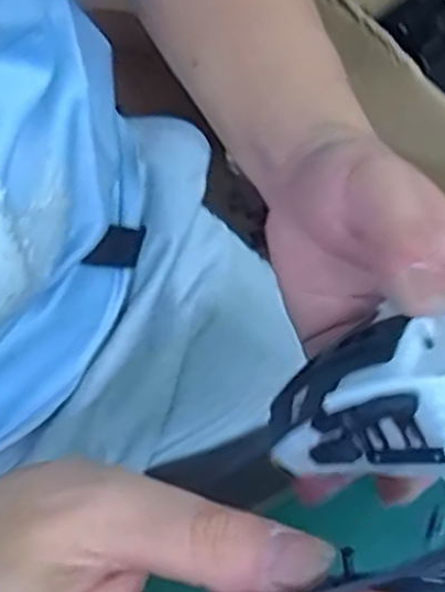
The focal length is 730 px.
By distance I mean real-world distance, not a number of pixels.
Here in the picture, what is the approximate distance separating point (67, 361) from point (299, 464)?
213mm

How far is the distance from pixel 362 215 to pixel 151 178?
9.52 inches

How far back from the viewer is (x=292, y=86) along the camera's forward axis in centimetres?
33.2

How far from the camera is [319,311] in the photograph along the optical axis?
305 millimetres

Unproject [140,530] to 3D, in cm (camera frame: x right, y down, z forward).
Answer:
(-2.2, 6.2, 18.9)

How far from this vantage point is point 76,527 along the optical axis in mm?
193

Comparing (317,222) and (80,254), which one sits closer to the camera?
(317,222)

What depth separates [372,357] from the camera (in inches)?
8.72

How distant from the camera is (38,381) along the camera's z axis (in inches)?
15.99

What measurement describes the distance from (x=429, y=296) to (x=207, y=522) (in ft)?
0.301

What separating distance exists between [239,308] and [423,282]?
0.826 feet

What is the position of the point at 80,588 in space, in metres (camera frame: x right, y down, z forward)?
(-0.037, 0.076, 0.184)

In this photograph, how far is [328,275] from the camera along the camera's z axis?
0.298 metres

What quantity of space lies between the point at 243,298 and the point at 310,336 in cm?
16.0

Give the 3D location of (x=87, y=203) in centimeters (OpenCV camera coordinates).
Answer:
(-6.8, -4.6, 37.8)

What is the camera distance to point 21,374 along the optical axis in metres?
0.400

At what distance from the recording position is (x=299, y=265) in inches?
12.09

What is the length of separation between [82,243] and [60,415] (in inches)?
4.10

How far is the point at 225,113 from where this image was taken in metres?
0.349
